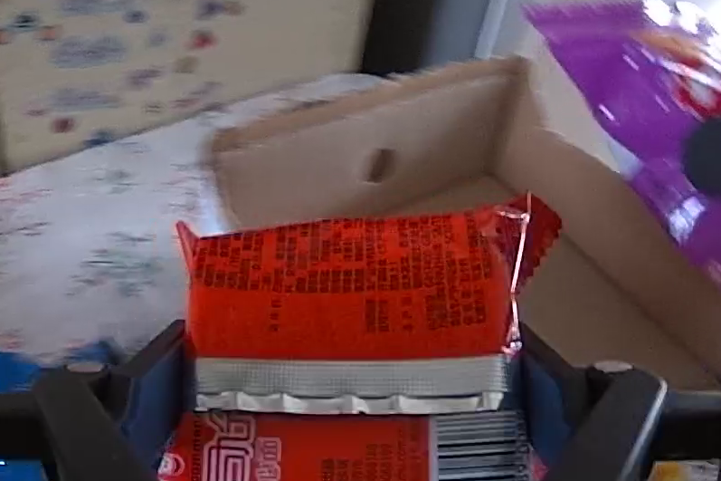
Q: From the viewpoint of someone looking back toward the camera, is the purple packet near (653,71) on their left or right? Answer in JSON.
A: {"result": "left"}
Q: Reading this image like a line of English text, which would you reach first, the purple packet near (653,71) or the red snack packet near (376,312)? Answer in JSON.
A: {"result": "the red snack packet"}
